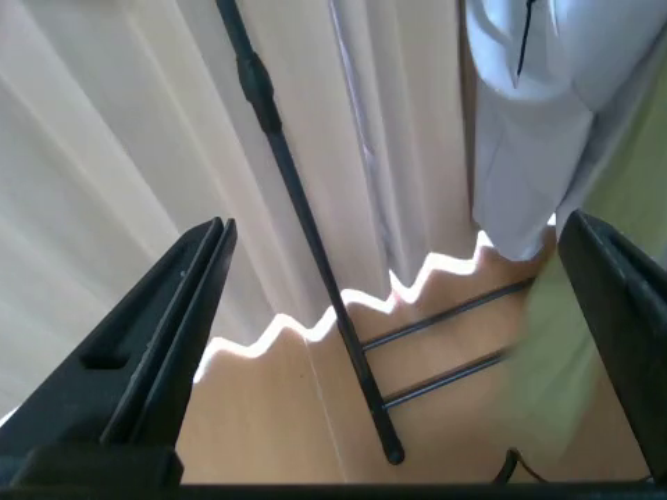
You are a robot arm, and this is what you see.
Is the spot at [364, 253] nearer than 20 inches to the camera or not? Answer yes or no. No
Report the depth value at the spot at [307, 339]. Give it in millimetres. 1274
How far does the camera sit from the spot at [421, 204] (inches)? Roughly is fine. 44
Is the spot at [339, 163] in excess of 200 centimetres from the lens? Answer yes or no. No
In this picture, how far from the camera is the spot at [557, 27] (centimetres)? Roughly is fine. 54
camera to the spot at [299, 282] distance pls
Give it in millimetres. 1146
